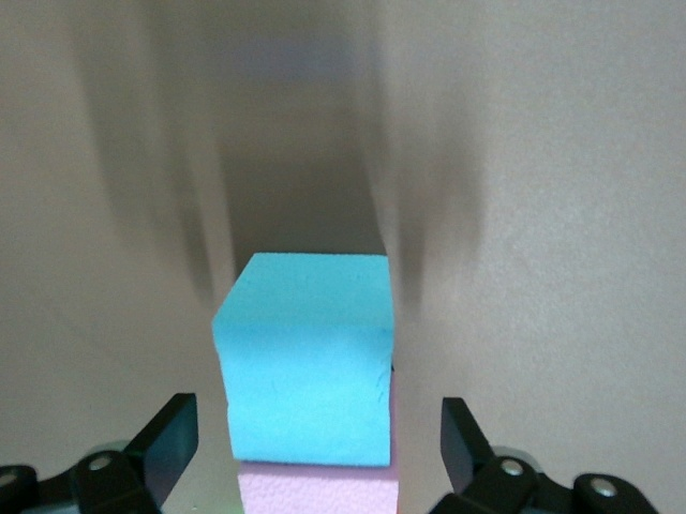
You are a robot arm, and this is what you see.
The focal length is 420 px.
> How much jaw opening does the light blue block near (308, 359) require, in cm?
Probably around 5.6 centimetres.
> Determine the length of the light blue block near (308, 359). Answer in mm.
It comes to about 81 millimetres.
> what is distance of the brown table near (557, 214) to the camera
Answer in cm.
15.9 centimetres or so.
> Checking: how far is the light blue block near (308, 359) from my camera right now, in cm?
I'd estimate 13.4 centimetres.
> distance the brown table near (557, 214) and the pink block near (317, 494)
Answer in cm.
Roughly 13.9 centimetres.
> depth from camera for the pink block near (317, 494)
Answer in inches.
Close to 6.0 inches.
